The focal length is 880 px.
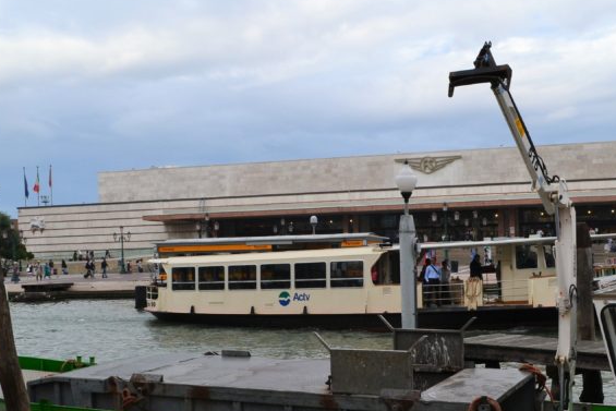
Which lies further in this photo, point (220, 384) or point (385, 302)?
point (385, 302)

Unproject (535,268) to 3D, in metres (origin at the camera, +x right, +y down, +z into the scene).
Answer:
(7.19, 2.00, 27.54)

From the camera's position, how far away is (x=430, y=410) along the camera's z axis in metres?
9.71

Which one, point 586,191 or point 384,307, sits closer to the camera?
point 384,307

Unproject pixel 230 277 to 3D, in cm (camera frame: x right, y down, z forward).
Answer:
(-292, 273, 3304)

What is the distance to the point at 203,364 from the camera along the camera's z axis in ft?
44.8

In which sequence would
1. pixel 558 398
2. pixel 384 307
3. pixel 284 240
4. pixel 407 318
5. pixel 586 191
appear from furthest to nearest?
pixel 586 191
pixel 284 240
pixel 384 307
pixel 407 318
pixel 558 398

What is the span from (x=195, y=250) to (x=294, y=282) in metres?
7.35

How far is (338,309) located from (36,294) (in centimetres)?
2698

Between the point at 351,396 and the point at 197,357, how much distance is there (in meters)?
4.62

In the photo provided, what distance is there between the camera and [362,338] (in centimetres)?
2834

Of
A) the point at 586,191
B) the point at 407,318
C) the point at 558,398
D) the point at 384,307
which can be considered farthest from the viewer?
the point at 586,191

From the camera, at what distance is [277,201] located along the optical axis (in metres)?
78.1

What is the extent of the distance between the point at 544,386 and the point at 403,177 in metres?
5.08

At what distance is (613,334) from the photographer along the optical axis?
879 centimetres

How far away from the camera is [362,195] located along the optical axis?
7553 cm

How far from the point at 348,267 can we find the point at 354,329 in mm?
2183

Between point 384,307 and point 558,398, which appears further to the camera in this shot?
point 384,307

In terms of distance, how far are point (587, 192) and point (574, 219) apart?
5916cm

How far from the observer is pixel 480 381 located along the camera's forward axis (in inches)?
414

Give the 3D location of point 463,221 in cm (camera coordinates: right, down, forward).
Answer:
(1318, 141, 7411)

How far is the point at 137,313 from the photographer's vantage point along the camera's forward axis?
4081 cm

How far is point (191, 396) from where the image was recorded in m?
11.6
